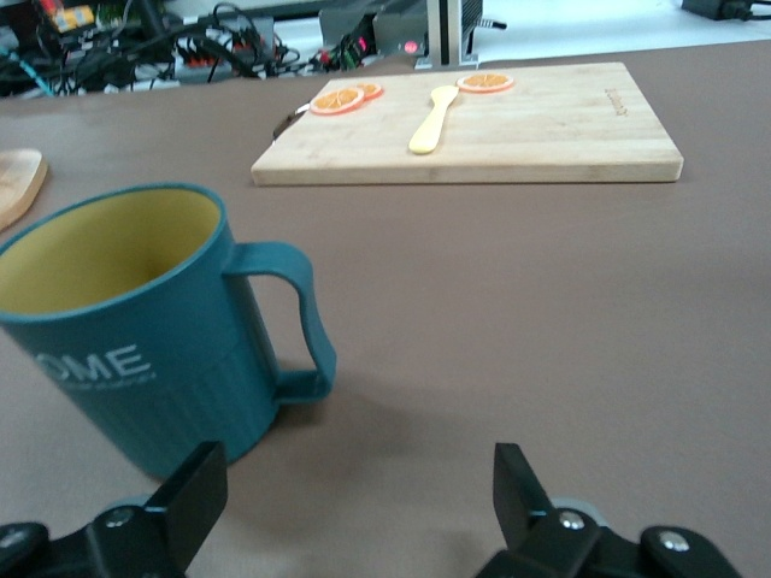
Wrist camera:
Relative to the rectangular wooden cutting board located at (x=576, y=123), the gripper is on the left.
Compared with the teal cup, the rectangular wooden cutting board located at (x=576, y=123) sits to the right in the photo.
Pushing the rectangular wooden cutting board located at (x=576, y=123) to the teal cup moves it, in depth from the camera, closer
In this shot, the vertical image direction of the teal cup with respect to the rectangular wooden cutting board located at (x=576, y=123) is down.
